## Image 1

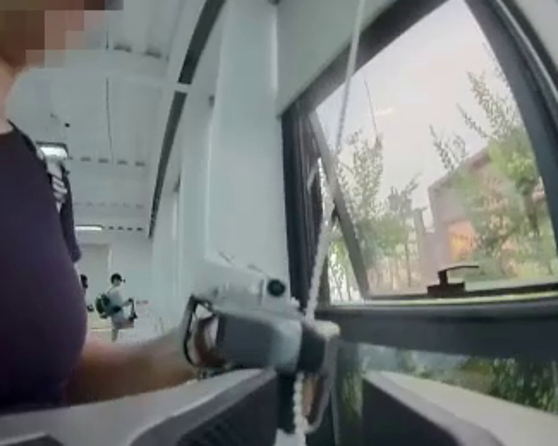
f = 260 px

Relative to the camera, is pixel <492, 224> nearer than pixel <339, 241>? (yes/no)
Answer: yes
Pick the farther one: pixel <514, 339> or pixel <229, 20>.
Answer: It's pixel <229, 20>.
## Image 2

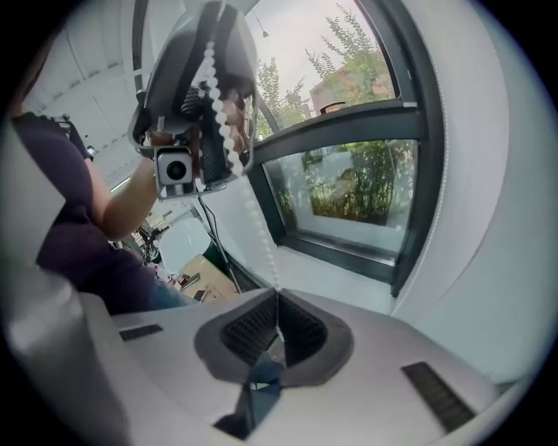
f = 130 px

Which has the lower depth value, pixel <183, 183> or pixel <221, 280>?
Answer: Pixel <183, 183>, it seems.
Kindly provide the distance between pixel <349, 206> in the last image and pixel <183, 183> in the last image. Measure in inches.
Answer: Around 28.0 inches.
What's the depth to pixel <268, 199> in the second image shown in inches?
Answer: It's about 31.7 inches away.
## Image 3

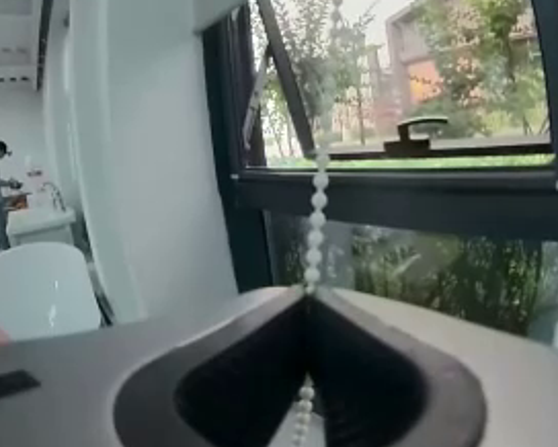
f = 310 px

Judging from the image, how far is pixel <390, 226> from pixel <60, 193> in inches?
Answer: approx 114.3 inches
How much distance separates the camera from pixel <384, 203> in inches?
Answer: The depth is 19.0 inches.
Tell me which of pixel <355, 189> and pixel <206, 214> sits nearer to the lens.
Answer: Pixel <355, 189> is closer.
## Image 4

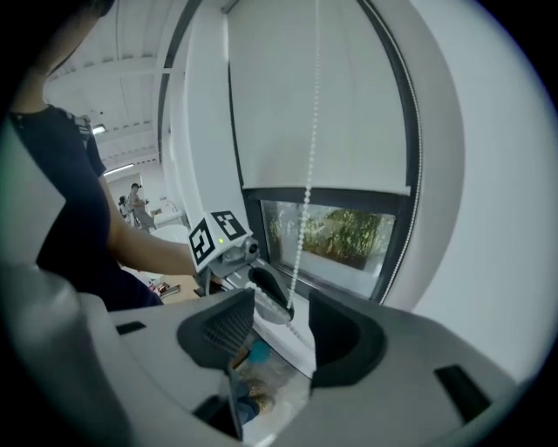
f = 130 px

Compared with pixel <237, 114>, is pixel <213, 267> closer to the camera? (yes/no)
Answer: yes
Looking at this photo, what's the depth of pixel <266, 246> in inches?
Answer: I'd say 37.5 inches.
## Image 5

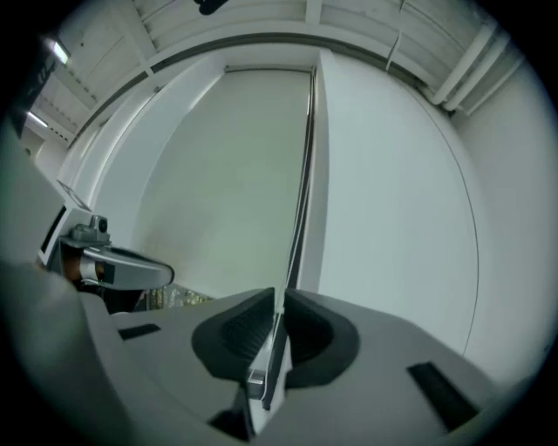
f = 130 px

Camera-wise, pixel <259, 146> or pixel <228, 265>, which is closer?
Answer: The closer one is pixel <228, 265>.
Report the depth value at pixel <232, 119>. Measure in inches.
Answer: The depth is 21.0 inches.
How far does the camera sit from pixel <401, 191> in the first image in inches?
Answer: Pixel <401, 191> in the first image sits about 28.1 inches away.
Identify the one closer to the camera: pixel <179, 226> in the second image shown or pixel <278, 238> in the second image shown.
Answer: It looks like pixel <278, 238> in the second image shown is nearer.
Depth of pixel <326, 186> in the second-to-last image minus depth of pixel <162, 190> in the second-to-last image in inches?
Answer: -95.7 inches, approximately.
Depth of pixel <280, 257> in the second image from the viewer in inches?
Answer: It's about 33.8 inches away.
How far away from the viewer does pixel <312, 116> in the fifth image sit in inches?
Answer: 21.6 inches.
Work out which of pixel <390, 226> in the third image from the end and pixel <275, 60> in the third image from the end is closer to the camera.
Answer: The nearer one is pixel <390, 226> in the third image from the end.
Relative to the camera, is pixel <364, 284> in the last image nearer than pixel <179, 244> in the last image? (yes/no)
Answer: yes
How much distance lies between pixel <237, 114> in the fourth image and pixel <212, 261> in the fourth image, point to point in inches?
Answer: 30.2 inches
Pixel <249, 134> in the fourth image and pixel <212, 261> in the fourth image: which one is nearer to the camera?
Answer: It looks like pixel <212, 261> in the fourth image is nearer.
